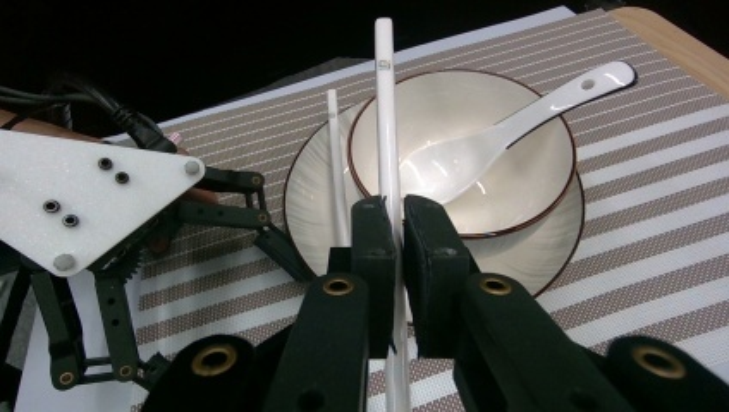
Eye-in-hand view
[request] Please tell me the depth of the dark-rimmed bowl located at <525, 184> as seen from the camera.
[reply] 8.5 inches.
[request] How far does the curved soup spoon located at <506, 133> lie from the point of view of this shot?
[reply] 8.1 inches.
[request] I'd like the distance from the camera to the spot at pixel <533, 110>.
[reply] 7.7 inches.
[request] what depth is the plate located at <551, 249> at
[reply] 8.1 inches.
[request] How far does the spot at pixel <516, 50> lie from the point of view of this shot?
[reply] 13.4 inches.
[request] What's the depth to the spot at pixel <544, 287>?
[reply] 7.3 inches.
